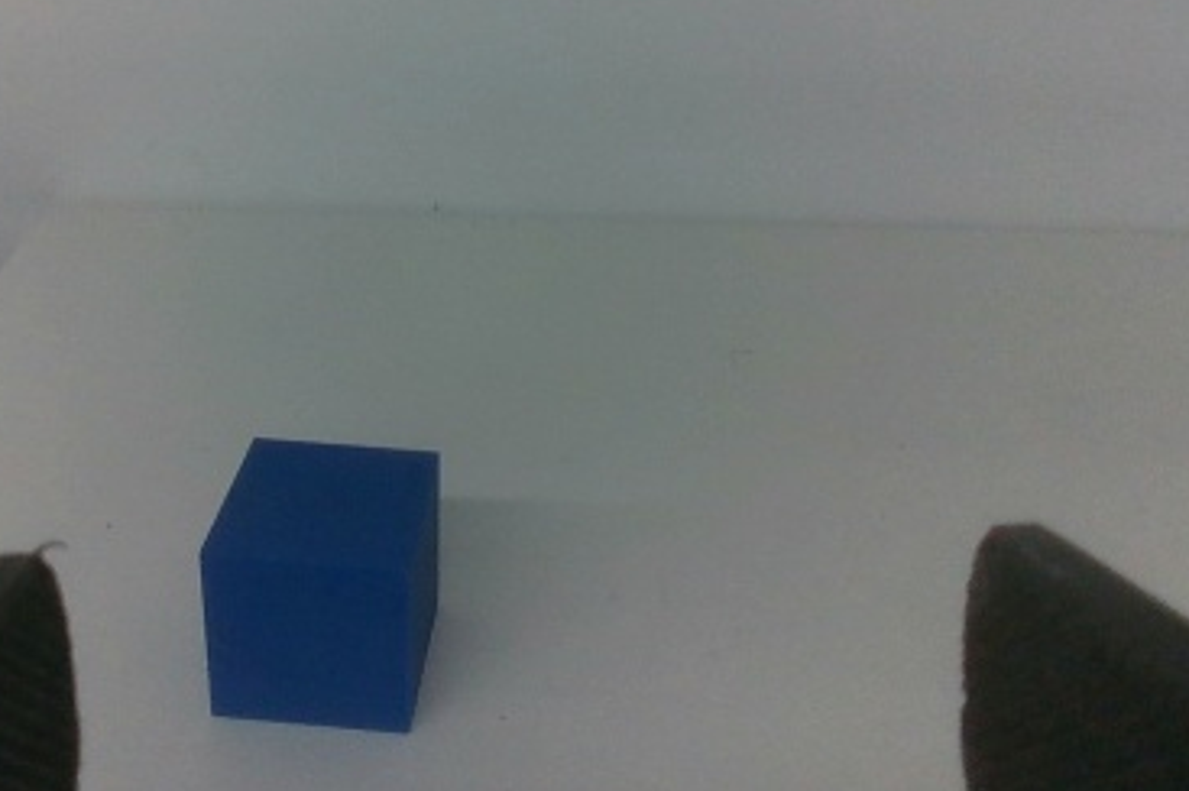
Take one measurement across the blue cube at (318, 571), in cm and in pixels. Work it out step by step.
Actual size ~ 6.8 cm
Opposite edges: (307, 721), (329, 446)
Size in the image = sqrt((329 - 307)**2 + (721 - 446)**2) = 276 px
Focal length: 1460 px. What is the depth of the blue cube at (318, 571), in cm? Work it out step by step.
Distance = focal length * actual size / size in the image = 1460 * 6.8 / 276 = 36.0 cm
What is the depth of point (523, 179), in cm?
64.2
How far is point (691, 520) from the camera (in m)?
0.45
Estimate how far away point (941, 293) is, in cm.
58.3
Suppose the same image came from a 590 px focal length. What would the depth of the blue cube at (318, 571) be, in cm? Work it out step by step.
Distance = focal length * actual size / size in the image = 590 * 6.8 / 276 = 14.5 cm
